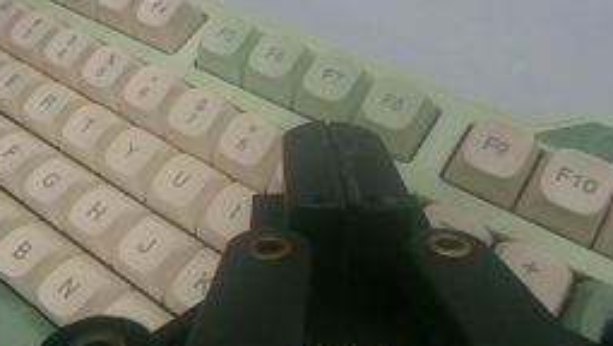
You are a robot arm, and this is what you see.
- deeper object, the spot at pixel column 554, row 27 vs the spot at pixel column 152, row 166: the spot at pixel column 554, row 27
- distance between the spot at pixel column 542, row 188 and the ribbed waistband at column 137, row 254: not visible
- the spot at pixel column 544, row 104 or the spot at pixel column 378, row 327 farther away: the spot at pixel column 544, row 104
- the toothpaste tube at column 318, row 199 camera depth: toothpaste tube not found
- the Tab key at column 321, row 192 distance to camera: no Tab key in view
